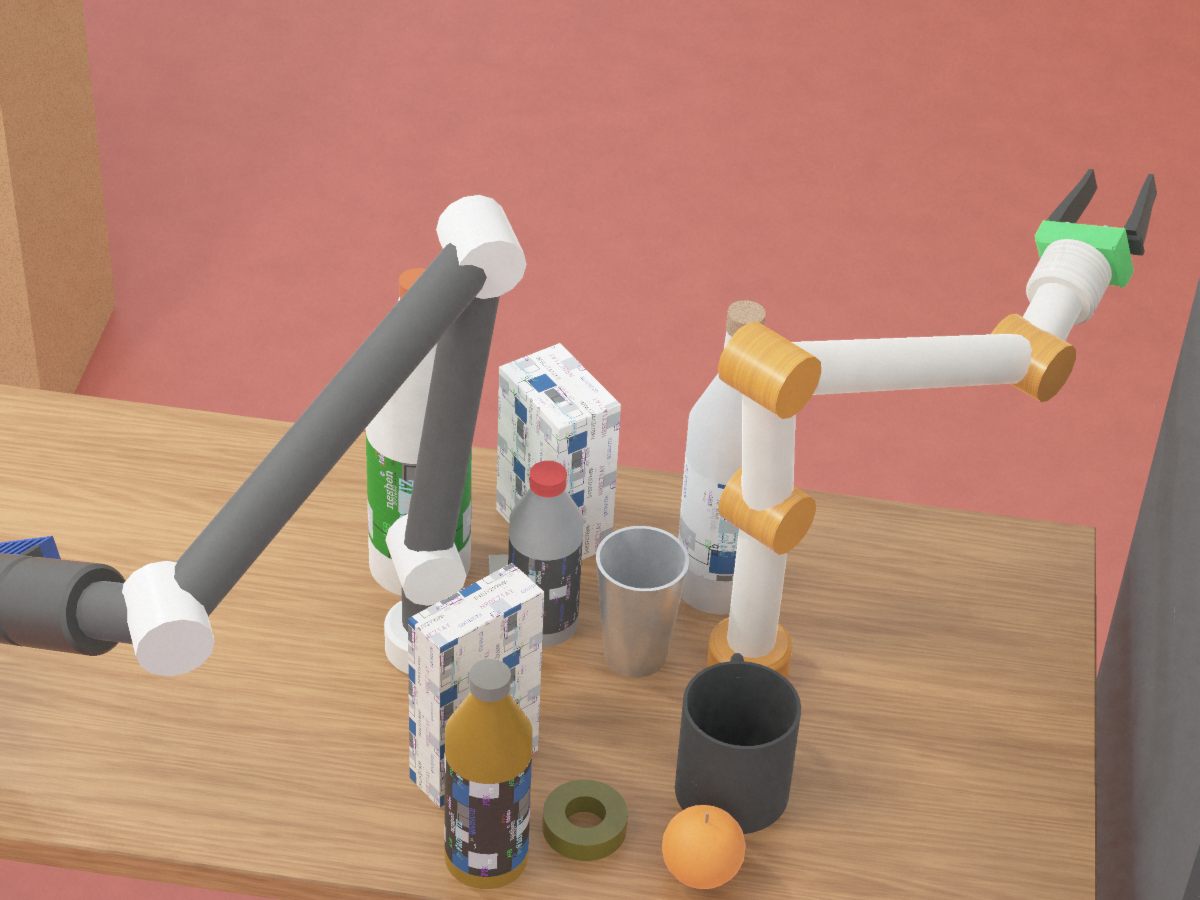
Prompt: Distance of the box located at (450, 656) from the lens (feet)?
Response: 6.1 ft

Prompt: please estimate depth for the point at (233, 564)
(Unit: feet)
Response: 5.5 ft

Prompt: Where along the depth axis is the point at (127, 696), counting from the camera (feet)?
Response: 6.7 ft

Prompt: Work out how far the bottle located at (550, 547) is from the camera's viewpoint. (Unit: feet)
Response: 6.7 ft

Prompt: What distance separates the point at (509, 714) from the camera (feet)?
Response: 6.0 ft

